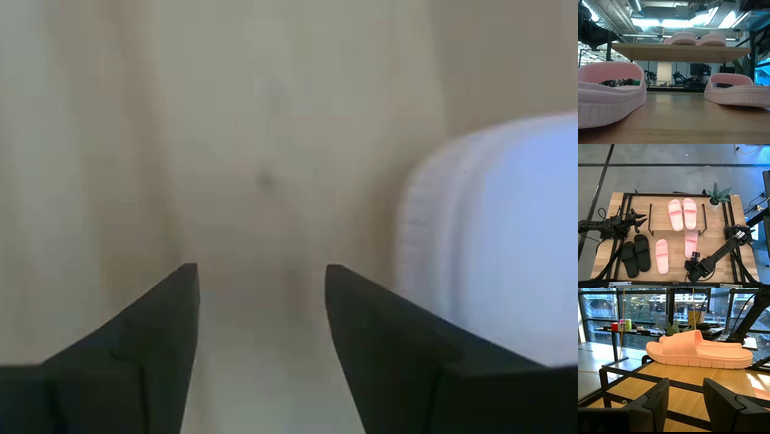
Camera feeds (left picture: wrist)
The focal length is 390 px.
the pink slide located at <512, 241> distance (gripper tips) = 7.6 cm
